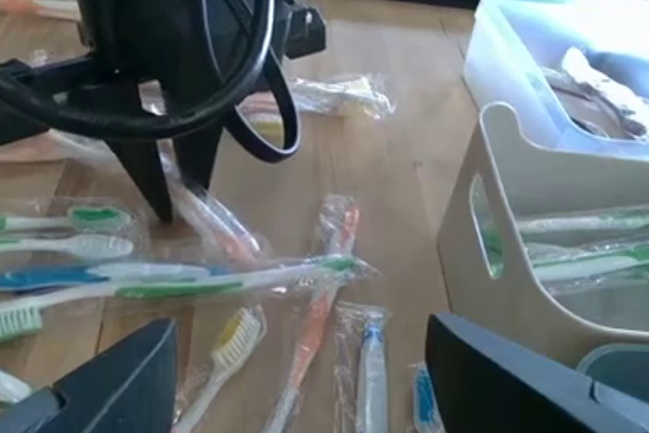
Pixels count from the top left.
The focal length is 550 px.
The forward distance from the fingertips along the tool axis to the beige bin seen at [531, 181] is 0.199 m.
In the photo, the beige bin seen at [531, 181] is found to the right of the gripper.
